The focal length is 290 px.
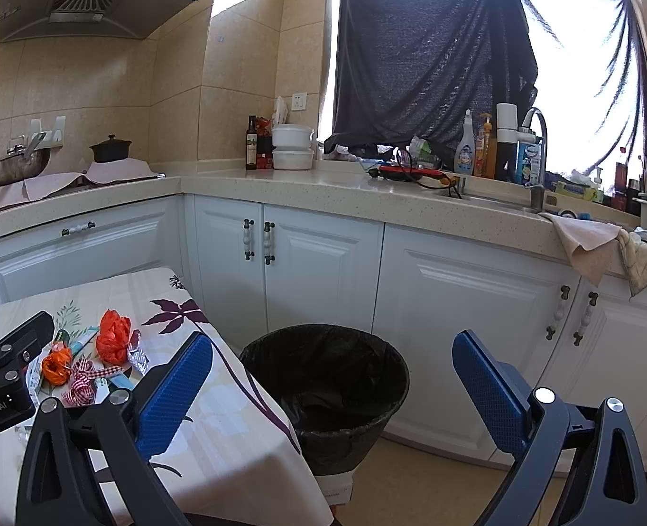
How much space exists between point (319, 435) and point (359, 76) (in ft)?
4.331

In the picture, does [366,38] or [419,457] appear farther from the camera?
[366,38]

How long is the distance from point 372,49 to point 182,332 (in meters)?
1.311

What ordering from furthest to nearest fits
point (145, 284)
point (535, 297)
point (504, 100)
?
point (504, 100) > point (145, 284) > point (535, 297)

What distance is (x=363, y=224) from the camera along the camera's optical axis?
626mm

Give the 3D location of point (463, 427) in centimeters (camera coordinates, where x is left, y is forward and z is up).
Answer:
(-36.9, 63.1, -44.7)

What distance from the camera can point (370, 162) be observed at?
110.3cm

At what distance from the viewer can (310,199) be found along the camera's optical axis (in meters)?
0.647

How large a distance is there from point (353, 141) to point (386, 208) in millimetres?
657

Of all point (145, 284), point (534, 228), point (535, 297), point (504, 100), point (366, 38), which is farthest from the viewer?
point (366, 38)

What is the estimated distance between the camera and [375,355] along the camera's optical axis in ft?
1.651

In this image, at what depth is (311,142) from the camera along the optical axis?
1.193 meters

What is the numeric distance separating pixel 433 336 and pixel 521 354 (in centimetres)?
21.1

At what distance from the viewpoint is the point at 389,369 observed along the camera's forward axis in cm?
47.0

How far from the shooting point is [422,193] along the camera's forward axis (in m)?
0.575

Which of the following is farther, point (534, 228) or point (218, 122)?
point (218, 122)

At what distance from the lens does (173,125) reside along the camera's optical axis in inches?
41.93

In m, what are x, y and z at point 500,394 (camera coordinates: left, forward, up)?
(-0.055, 0.073, -0.042)

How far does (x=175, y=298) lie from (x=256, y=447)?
336 millimetres

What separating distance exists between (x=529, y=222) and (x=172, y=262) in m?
1.071

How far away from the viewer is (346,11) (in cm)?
102.6

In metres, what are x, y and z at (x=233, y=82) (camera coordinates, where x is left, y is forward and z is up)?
(0.393, 1.034, 0.762)

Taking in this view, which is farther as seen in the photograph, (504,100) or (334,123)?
(334,123)
